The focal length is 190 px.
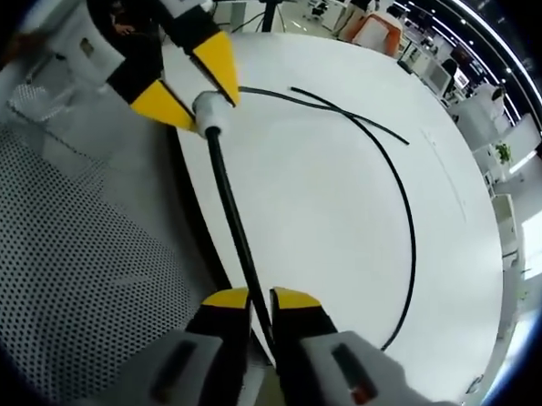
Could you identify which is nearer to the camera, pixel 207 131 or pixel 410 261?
pixel 207 131

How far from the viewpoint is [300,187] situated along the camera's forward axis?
0.230 metres

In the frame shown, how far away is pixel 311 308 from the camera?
80 millimetres

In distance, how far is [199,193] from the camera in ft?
0.666

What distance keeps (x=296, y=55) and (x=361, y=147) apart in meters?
0.297

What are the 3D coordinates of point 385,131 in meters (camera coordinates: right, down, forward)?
(0.234, -0.145, 0.322)

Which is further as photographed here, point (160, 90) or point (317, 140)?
point (317, 140)

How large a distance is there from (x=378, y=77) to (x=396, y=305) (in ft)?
1.994

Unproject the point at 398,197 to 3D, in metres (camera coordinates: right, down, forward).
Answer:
(0.208, -0.009, 0.264)

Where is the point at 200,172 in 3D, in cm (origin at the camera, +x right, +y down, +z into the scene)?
(-8.1, -3.6, 21.2)

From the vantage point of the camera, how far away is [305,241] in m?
0.208

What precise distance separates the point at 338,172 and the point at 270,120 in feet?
0.400

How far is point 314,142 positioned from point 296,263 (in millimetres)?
169

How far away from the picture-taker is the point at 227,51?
0.079 m

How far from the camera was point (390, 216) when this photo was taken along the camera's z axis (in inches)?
9.72

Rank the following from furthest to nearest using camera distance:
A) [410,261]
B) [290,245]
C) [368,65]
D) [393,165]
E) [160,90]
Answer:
[368,65]
[393,165]
[410,261]
[290,245]
[160,90]

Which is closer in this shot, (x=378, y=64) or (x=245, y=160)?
(x=245, y=160)

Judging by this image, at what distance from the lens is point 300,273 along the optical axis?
194 mm

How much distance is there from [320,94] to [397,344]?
446 millimetres

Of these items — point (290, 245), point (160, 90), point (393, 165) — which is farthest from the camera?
point (393, 165)

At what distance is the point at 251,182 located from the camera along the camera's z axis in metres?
0.220

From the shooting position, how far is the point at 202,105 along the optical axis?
92 millimetres

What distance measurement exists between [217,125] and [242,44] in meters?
0.438
